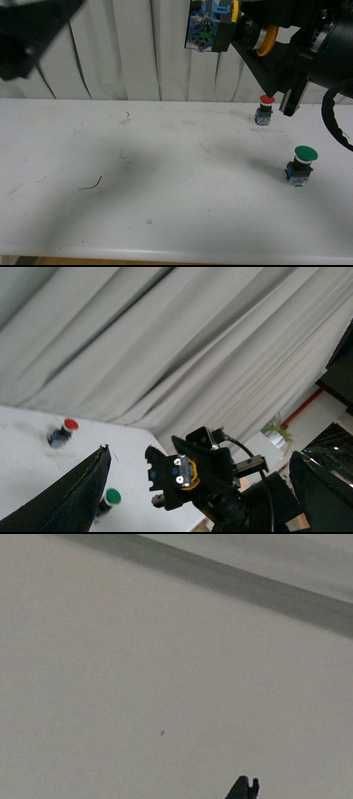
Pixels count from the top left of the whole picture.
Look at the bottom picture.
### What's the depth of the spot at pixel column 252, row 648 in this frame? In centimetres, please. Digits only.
84.5

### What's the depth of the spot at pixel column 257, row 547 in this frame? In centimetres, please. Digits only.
77.8

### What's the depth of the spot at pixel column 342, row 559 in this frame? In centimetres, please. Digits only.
72.8

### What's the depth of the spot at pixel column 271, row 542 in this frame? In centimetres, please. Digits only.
74.6

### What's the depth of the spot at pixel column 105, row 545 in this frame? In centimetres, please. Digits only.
88.0

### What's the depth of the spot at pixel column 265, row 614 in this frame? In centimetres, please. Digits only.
85.0

